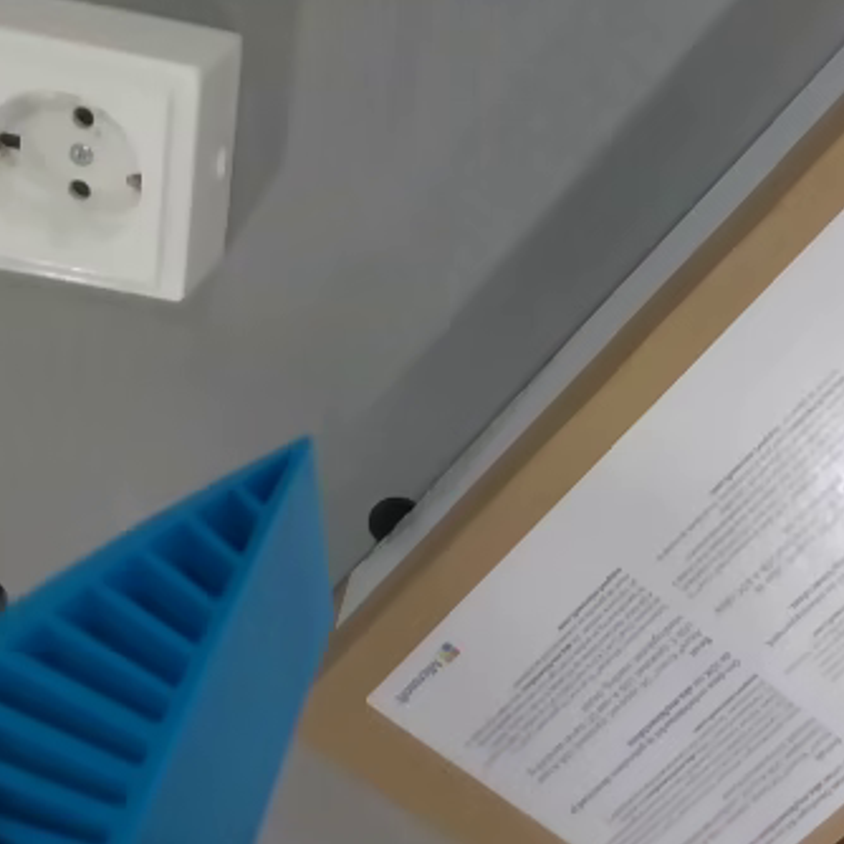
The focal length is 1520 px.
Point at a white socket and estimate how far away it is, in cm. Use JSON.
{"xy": [87, 114], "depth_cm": 39.6}
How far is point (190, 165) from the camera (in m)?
0.382
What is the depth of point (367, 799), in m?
0.522
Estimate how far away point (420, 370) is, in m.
0.456
